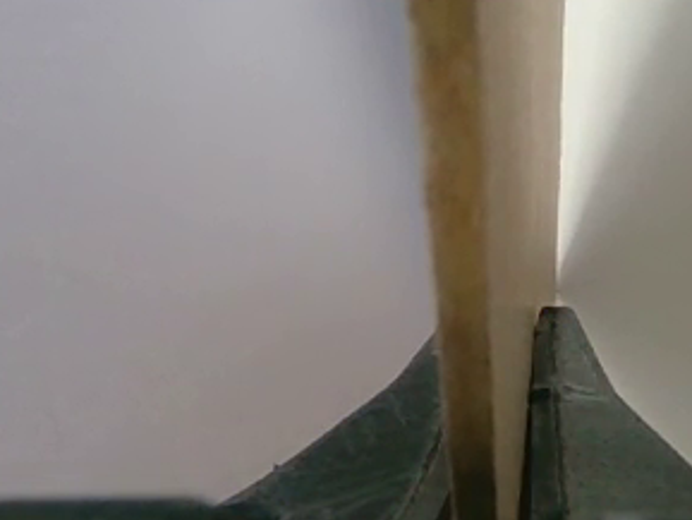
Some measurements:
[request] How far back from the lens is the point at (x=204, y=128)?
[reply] 0.431 metres.
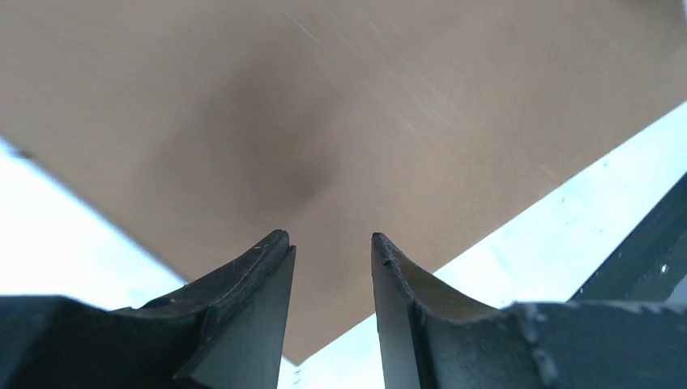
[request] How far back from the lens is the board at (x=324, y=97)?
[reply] 0.192 metres.
